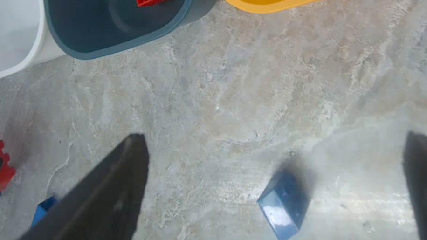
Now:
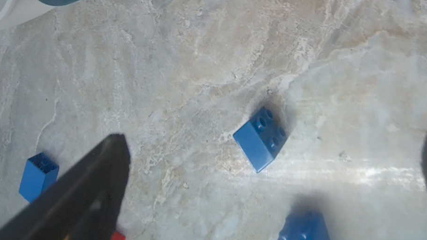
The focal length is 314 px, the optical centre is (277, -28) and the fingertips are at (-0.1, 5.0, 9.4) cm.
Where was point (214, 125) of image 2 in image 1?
[234, 183]
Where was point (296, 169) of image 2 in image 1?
[317, 236]
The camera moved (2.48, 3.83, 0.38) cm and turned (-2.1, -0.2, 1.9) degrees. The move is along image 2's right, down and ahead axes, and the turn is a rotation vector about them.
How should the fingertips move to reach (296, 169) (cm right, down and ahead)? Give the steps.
In image 1: (317, 236)
Lens distortion: small, but non-square pixels can throw off triangulation
Depth: about 25.7 cm
Right of the camera: about 1.6 cm
Down from the camera: about 15.1 cm
From the fingertips = (right, down, depth) - fingertips = (1.6, 15.1, 25.7) - (-0.1, 5.0, 9.4) = (1.7, 10.1, 16.3) cm
Is that point where the fingertips would close? no
